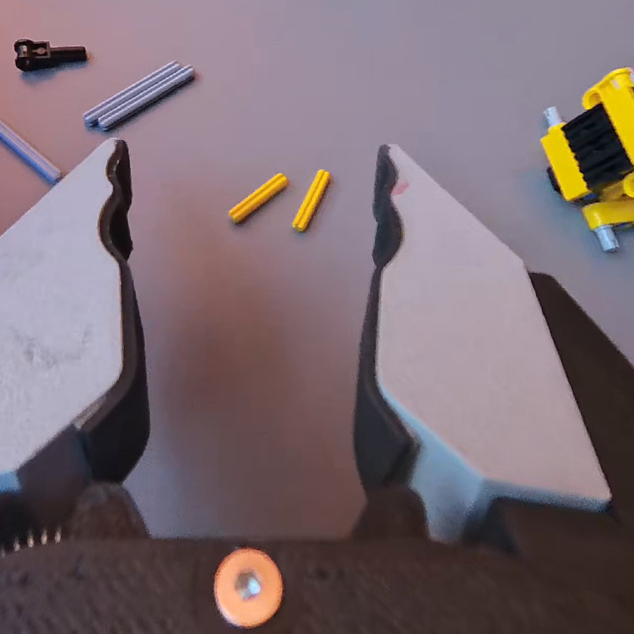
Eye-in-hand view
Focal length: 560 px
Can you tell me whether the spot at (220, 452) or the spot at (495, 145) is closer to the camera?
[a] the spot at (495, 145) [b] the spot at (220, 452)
b
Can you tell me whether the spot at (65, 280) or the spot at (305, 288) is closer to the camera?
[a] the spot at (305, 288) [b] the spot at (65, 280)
b
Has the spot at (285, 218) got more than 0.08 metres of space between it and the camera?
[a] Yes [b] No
a
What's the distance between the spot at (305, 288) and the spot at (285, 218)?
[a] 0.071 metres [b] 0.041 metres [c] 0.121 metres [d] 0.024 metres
d
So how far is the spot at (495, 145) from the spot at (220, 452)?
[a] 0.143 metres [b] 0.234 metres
a
